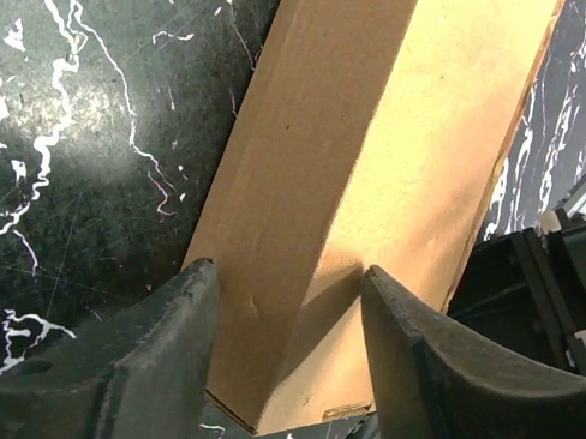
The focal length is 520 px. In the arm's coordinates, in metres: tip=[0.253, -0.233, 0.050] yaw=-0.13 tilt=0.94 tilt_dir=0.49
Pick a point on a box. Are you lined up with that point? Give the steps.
Box: pixel (396, 98)
Going straight down, the gripper lands at: (287, 272)
Error right in the image ≈ 0.023 m
Error up in the image ≈ 0.049 m
Image right, in the arm's axes = (cos(yaw), sin(yaw)) = (cos(-0.13), sin(-0.13)) = (0.992, -0.130)
Image up, in the arm's axes = (-sin(yaw), cos(yaw)) = (0.130, 0.992)
Move = error right × image right + error up × image up = 0.023 × (0.992, -0.130) + 0.049 × (0.130, 0.992) = (0.029, 0.046) m
Goal = tip + move = (0.253, -0.233) + (0.029, 0.046) = (0.282, -0.187) m
Distance to move = √(0.029² + 0.046²) = 0.054 m
Lined up (within 0.02 m)? 0.054 ≥ 0.02, so no
